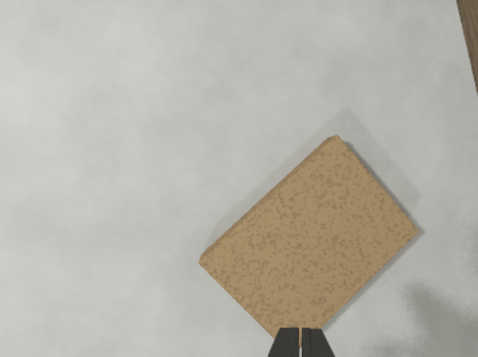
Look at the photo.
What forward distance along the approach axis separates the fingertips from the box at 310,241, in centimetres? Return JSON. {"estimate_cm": 13}
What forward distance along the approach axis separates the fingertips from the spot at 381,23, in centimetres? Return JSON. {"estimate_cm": 22}
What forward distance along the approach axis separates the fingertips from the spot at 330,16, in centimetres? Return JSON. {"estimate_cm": 21}
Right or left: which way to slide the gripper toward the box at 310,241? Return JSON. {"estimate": "right"}
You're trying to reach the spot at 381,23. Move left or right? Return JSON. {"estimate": "right"}
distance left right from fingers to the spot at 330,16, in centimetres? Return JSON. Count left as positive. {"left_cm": -3}
